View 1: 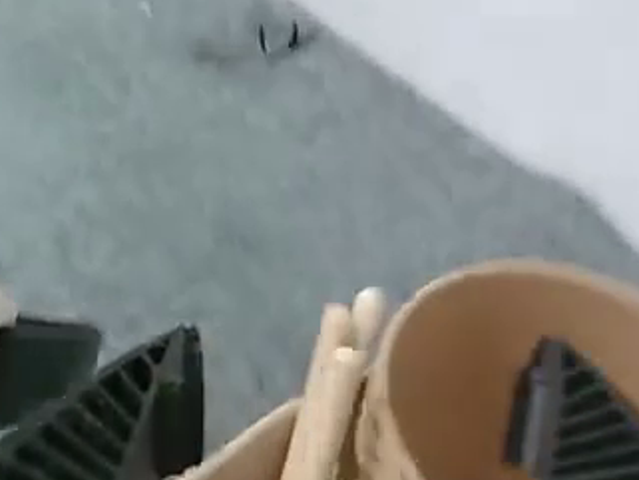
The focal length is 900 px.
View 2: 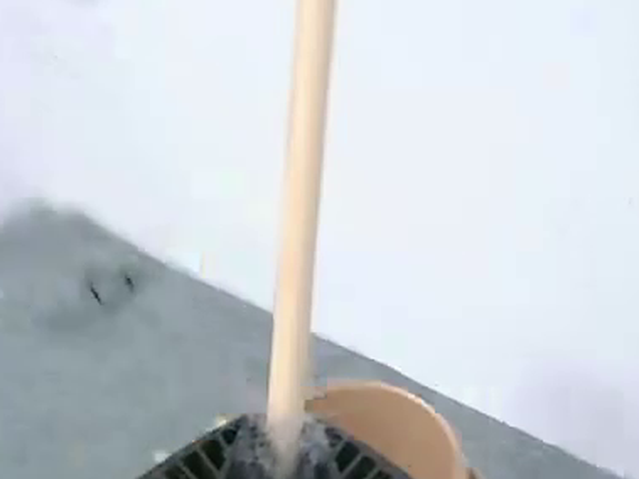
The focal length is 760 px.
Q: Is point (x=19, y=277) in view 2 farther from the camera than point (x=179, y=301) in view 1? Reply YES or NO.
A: YES
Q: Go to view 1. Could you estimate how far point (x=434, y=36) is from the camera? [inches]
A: 24.5 inches
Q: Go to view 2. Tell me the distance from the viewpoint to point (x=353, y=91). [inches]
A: 18.3 inches
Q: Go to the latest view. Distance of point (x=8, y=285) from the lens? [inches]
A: 26.1 inches
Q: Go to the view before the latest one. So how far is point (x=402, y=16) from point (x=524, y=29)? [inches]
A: 4.1 inches
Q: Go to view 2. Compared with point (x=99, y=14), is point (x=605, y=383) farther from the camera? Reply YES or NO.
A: NO
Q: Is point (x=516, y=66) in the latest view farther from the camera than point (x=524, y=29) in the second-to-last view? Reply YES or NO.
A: NO
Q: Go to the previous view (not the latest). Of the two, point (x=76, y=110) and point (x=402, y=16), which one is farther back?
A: point (x=402, y=16)
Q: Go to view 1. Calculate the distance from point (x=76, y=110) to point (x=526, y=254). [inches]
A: 11.1 inches
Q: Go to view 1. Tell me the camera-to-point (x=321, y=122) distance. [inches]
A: 23.0 inches
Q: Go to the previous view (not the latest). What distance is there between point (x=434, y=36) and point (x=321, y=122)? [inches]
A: 4.2 inches
